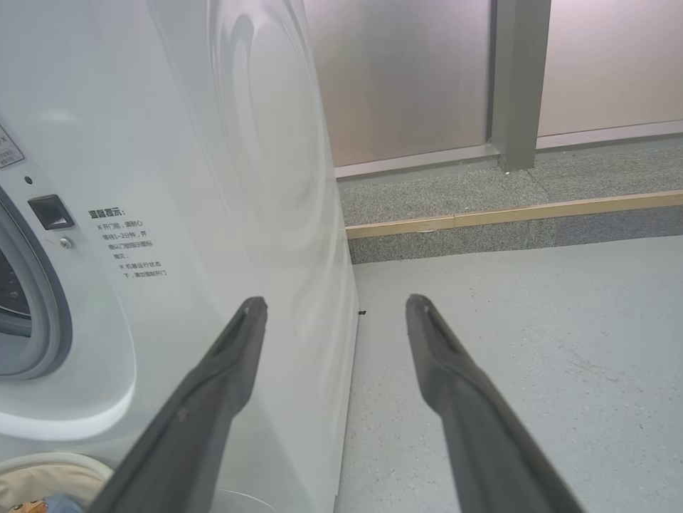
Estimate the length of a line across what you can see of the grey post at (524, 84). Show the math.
True span ≈ 12.7 cm
Endpoints: (493, 83), (542, 86)
Span in the image = √((542 − 493)² + (86 − 83)²) = 49 px
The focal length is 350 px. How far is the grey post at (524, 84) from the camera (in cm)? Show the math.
Distance from the camera = focal length × true span ÷ span in the image = 350 × 12.7 ÷ 49 = 90.7 cm
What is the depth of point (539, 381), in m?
0.58
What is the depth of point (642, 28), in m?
0.87
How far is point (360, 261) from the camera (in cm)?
94.9
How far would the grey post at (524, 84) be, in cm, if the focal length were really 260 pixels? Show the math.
Distance from the camera = focal length × true span ÷ span in the image = 260 × 12.7 ÷ 49 = 67.4 cm
